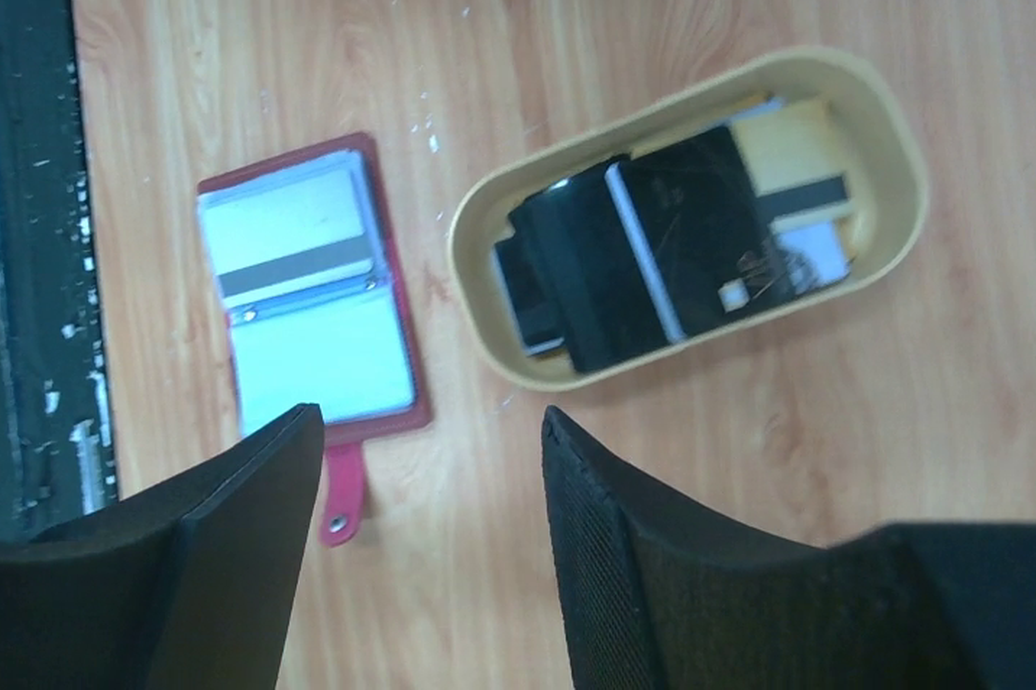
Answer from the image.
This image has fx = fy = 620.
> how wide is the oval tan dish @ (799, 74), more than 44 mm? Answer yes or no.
yes
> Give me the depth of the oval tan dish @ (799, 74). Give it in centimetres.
26.8
